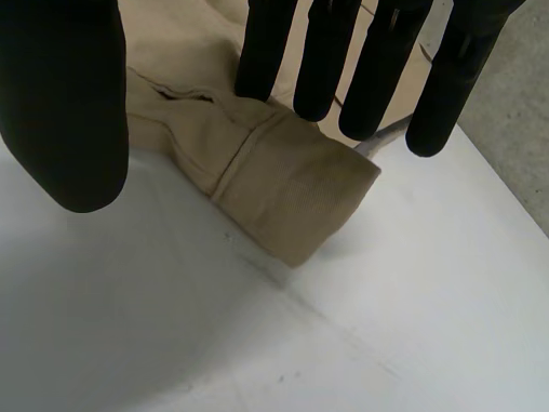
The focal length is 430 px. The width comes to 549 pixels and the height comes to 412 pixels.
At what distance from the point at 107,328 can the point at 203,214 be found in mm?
52

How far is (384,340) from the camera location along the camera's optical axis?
0.179 meters

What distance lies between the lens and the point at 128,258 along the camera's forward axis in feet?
0.396

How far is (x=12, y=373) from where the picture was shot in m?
0.089

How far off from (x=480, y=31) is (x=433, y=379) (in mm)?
141

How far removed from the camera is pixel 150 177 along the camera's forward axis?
0.462 ft

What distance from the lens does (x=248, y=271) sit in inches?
5.89

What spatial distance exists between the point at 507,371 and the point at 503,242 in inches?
6.88

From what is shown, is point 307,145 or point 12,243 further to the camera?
point 307,145

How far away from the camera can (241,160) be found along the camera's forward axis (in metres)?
0.148

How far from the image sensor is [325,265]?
183 mm

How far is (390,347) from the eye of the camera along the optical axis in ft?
0.587

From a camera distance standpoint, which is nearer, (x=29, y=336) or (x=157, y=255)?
(x=29, y=336)

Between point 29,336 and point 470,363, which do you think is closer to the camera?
point 29,336

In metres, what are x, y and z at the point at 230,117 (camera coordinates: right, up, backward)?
(-0.015, 0.031, -0.147)

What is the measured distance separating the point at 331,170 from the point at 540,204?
509 mm

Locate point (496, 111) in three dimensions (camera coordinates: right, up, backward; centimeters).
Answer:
(30.2, 12.8, -57.5)

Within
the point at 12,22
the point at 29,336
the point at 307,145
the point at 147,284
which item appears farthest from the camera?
the point at 307,145

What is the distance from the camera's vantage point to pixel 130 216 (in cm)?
12.9

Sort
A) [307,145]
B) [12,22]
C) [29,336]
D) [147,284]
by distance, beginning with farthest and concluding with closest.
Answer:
1. [307,145]
2. [147,284]
3. [29,336]
4. [12,22]

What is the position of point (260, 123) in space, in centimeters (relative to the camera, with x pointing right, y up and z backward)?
(-0.5, 2.9, -14.7)

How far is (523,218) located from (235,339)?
0.482m

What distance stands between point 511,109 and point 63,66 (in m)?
0.620
